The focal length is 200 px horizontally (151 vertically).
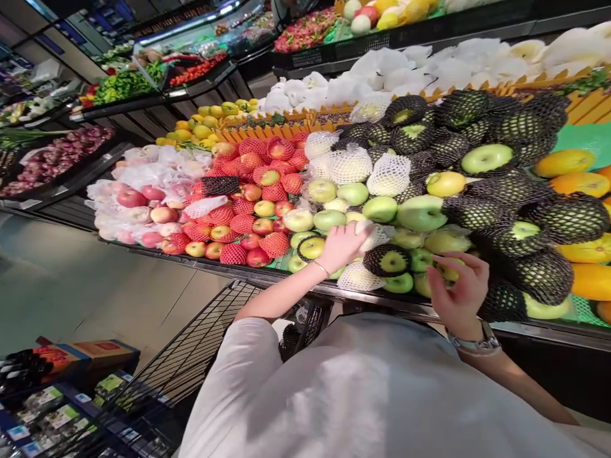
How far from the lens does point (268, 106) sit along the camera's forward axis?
31.11 inches

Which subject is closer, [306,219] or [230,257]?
[306,219]

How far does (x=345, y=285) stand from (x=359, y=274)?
46 mm

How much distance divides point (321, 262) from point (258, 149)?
0.565 meters

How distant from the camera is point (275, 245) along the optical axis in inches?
21.58

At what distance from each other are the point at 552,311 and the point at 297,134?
0.853 m

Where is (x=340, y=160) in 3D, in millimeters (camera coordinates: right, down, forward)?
(79, -206, 460)

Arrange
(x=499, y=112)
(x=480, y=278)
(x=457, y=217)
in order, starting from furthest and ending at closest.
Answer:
(x=499, y=112) > (x=457, y=217) > (x=480, y=278)

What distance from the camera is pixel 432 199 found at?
42.2 centimetres

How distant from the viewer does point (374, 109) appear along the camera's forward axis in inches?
20.66

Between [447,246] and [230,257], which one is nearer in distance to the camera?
[447,246]

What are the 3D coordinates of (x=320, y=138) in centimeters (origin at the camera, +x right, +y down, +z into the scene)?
(4.2, -32.8, 55.9)

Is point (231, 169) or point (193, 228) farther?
point (231, 169)

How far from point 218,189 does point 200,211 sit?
0.117m

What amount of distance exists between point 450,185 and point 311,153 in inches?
14.43

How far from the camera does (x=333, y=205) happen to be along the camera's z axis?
555mm

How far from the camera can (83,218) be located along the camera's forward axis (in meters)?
1.918

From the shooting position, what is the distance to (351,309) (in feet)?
4.281

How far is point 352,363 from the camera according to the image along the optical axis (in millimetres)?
239

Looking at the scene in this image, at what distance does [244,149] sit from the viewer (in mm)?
691

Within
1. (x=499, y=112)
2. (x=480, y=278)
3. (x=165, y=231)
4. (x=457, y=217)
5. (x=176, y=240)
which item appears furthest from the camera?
(x=165, y=231)

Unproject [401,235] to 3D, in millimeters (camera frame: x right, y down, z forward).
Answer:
(218, 21, 462)

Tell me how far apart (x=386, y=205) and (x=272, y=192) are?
0.351 m
